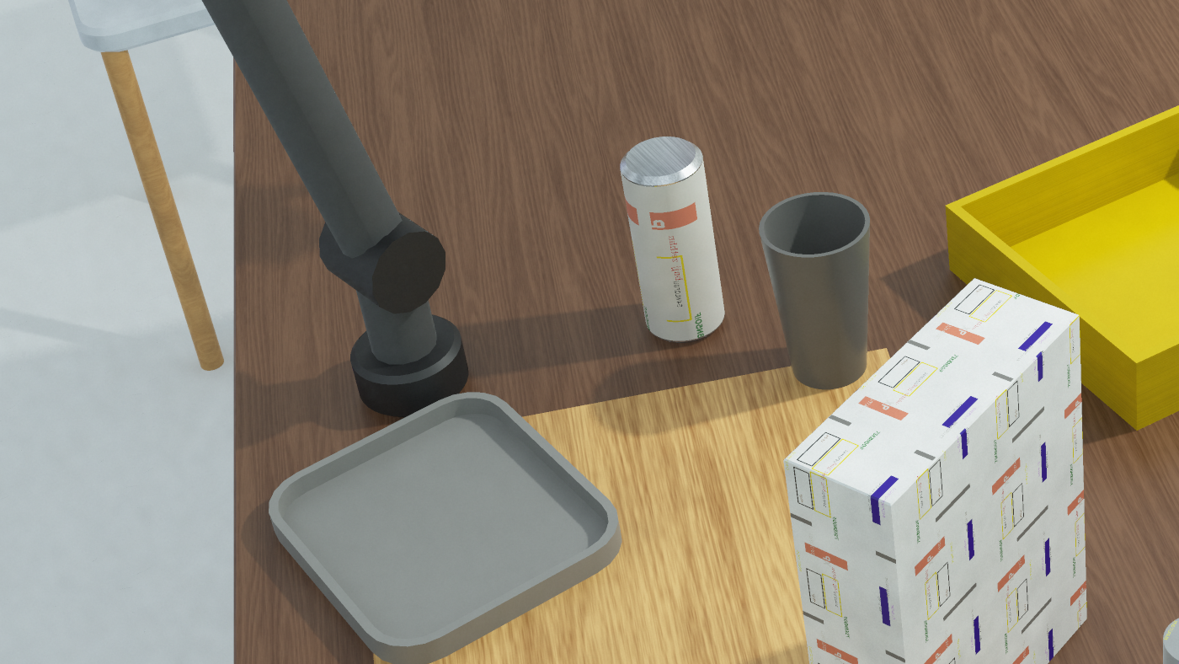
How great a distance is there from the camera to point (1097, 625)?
4.267ft

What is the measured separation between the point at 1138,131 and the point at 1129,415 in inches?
9.68

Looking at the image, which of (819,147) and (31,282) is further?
(31,282)

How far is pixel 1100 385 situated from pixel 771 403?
0.671ft

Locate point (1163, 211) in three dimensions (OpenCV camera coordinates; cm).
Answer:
(38.8, -8.1, 158.4)

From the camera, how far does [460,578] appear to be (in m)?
1.40

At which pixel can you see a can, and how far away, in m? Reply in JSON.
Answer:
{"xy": [673, 238], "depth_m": 1.497}

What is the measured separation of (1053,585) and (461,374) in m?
0.45

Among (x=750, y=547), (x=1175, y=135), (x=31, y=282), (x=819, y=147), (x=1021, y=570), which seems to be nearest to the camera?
(x=1021, y=570)

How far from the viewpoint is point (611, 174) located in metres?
1.72

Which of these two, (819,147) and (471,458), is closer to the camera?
(471,458)

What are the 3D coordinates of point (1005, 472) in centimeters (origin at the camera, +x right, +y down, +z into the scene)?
(20.7, 7.0, 116.6)

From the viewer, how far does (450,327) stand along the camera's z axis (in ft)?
5.07

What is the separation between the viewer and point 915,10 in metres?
1.84

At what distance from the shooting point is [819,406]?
1.48 meters

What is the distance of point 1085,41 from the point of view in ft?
5.81

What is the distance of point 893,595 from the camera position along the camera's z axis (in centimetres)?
112.4

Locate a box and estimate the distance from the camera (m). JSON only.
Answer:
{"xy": [949, 495], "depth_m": 1.128}

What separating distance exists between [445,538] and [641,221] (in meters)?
0.24
